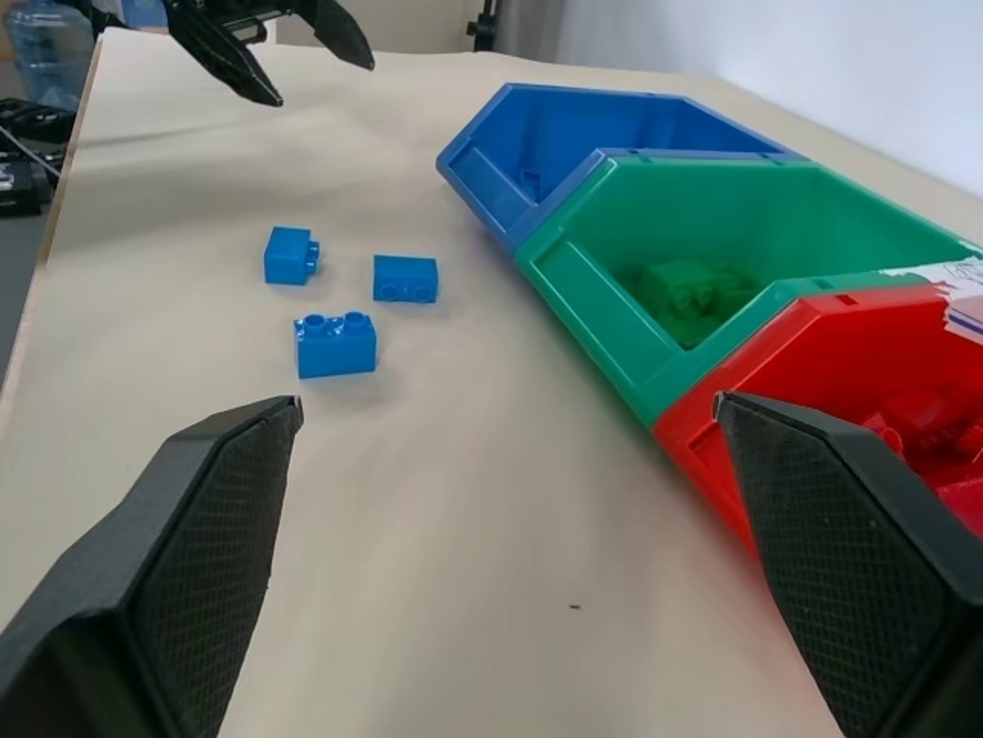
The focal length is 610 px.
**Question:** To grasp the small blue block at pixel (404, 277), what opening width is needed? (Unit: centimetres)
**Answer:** 2.2 cm.

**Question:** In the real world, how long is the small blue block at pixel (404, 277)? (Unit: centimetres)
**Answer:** 3.1 cm.

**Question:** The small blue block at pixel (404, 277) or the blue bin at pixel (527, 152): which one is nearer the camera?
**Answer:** The small blue block.

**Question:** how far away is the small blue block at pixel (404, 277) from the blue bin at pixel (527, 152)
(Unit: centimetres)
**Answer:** 14.6 cm.

